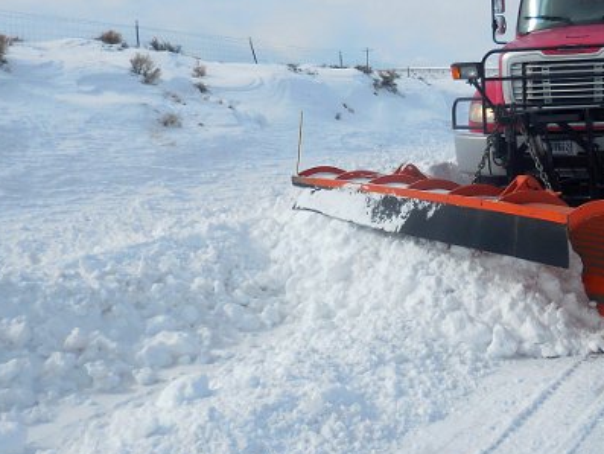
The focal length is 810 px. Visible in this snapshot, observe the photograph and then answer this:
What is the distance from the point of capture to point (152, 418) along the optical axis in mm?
4069

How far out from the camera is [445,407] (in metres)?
4.11

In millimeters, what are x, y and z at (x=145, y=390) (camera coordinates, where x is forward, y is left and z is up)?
(4723, 812, -867)

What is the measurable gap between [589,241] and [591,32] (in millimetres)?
2152

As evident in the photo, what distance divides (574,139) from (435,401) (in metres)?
2.77

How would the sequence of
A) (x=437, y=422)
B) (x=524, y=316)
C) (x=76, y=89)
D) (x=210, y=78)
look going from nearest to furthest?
(x=437, y=422) < (x=524, y=316) < (x=76, y=89) < (x=210, y=78)

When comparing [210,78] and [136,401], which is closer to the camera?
[136,401]

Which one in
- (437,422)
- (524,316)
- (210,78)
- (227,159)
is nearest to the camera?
(437,422)

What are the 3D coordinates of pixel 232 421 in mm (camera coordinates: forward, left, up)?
(3959, 297, -879)

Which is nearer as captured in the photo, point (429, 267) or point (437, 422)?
point (437, 422)

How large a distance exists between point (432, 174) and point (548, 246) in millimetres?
3427

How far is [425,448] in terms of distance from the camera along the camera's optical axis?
3.74 metres

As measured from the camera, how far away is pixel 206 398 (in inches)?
168

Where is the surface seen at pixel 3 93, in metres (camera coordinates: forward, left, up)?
(12.52, 4.21, 1.96)

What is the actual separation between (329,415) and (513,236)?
1476 millimetres

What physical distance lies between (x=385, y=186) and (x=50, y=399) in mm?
2540

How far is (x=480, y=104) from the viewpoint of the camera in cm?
658

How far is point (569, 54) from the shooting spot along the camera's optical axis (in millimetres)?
5888

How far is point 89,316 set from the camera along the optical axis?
5308mm

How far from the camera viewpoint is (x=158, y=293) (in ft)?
18.4

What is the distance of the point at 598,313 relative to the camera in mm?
4877

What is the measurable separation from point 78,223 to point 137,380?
3.33m

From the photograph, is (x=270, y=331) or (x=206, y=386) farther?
(x=270, y=331)
